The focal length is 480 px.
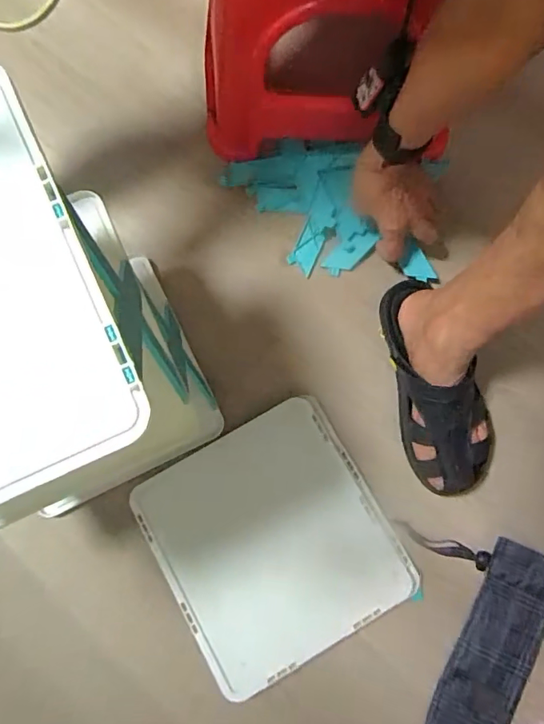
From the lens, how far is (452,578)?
1.782ft

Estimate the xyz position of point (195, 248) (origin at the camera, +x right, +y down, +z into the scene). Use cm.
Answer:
(-10.0, -14.8, 62.8)

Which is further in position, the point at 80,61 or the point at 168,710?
the point at 80,61

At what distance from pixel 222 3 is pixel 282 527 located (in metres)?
0.558

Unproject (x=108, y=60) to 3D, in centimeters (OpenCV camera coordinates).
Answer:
(-23.0, -42.5, 67.4)

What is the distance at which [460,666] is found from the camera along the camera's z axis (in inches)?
20.26

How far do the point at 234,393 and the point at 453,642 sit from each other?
36.7 cm

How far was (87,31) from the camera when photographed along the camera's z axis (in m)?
0.683

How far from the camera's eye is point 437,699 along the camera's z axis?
510 mm

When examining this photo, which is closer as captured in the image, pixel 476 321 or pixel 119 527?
pixel 476 321

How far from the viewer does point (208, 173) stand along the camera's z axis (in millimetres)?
642

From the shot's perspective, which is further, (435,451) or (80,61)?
(80,61)

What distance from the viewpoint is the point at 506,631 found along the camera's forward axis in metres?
0.510

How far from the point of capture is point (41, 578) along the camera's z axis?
612 millimetres

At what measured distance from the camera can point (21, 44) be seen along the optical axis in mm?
662

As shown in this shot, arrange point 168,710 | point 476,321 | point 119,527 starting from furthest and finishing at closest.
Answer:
1. point 119,527
2. point 168,710
3. point 476,321

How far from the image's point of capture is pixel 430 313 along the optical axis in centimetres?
50.4

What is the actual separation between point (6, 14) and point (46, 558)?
29.83 inches

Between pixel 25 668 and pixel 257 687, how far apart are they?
0.284 m

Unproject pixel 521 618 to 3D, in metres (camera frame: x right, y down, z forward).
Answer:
(0.267, 0.276, 0.513)

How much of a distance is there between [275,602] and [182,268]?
0.419m

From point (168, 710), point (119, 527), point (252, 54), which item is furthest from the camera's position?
point (119, 527)

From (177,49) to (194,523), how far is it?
0.633m
